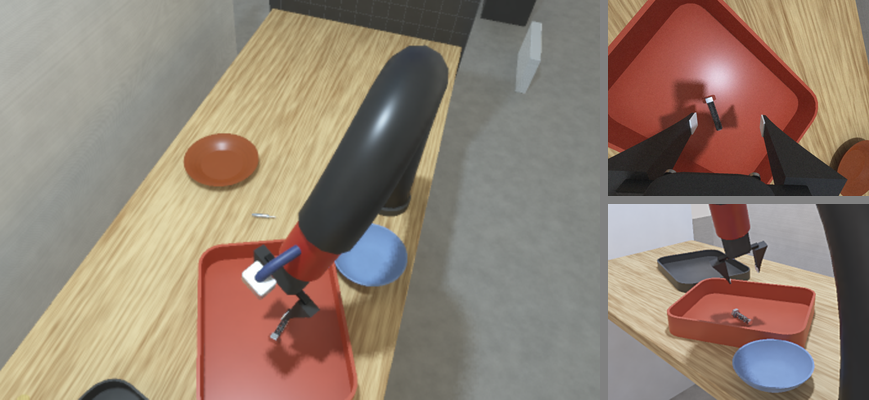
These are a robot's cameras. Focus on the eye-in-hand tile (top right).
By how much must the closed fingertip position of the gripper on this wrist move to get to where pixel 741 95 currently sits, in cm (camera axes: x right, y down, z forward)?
(1.6, -2.6, 10.5)

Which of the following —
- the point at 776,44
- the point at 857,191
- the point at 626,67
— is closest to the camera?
the point at 626,67

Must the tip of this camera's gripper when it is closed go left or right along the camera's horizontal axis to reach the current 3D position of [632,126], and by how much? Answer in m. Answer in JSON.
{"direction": "left", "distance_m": 0.155}

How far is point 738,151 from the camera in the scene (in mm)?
235

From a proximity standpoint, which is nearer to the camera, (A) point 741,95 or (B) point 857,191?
(A) point 741,95

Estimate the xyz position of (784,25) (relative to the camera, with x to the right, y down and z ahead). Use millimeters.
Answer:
(89, -139, 231)

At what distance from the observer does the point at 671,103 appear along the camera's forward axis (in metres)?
0.20

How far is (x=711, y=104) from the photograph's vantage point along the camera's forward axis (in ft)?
0.65

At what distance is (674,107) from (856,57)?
411 millimetres

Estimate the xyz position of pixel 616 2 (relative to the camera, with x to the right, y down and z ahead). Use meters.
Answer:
(-0.169, -0.132, 0.166)

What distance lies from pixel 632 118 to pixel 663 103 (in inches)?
1.89

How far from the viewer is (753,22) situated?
21.6 cm

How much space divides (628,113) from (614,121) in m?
0.02

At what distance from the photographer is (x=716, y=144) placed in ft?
0.73

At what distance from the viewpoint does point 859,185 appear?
0.32 meters

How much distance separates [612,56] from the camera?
0.14m

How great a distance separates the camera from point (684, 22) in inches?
7.35

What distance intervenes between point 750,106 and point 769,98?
0.04 meters

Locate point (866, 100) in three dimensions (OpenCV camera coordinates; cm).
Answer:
(33.0, 0.6, 31.0)

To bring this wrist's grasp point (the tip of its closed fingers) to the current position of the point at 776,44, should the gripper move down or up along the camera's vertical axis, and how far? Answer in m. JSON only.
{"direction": "up", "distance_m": 0.124}

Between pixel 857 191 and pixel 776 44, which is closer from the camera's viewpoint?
pixel 776 44

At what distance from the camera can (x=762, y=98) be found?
0.767 ft

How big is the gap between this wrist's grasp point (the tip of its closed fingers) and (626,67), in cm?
17.5

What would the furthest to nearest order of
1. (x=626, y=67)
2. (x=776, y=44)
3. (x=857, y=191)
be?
(x=857, y=191) > (x=776, y=44) > (x=626, y=67)

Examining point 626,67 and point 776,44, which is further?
point 776,44

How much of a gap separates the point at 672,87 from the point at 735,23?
137 mm

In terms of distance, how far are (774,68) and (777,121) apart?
0.11 meters
